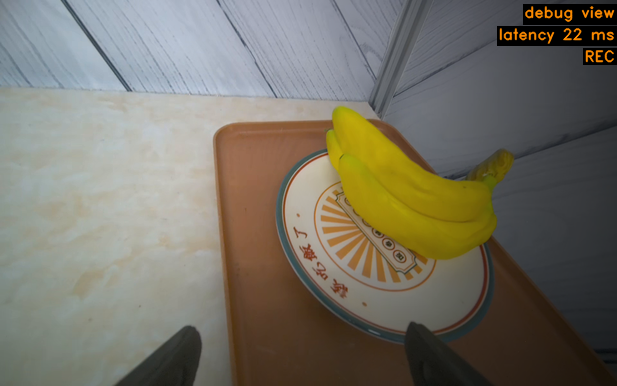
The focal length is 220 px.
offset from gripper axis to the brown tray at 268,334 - left: 3 centimeters and down: 5 centimeters
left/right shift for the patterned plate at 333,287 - right: 2 centimeters
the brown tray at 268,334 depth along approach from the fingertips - 3 centimeters
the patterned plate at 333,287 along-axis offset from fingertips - 5 centimeters
